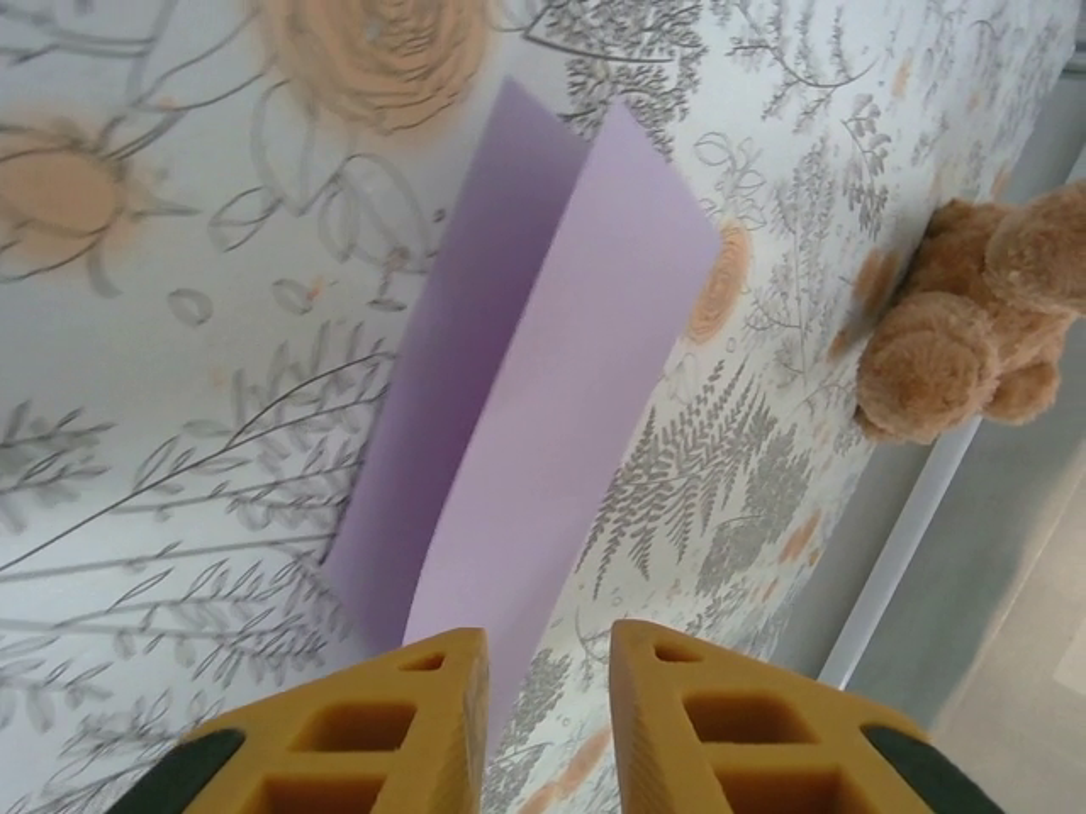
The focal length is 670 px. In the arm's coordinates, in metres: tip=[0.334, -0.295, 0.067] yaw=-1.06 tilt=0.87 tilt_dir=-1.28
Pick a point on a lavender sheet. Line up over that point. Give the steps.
Lavender sheet: at (543, 390)
Going straight down, the gripper lands at: (320, 484)
Gap right in the picture ≈ 0.060 m
Gap up in the picture ≈ -0.009 m, ignoring height (the point only appears above the landing spot because of the viewpoint)
Picture right, in the arm's axes = (cos(yaw), sin(yaw)) = (cos(-1.06), sin(-1.06)) = (0.489, -0.872)
Picture up, in the arm's axes = (-sin(yaw), cos(yaw)) = (0.872, 0.489)
Move = gap right · picture right + gap up · picture up = 0.060 · (0.489, -0.872) + (-0.009) · (0.872, 0.489) = (0.021, -0.057) m
Goal = tip + move = (0.334, -0.295) + (0.021, -0.057) = (0.355, -0.352) m
Distance to move = √(0.021² + (-0.057)²) = 0.061 m
Already lined up (within 0.02 m)? 0.061 ≥ 0.02, so no
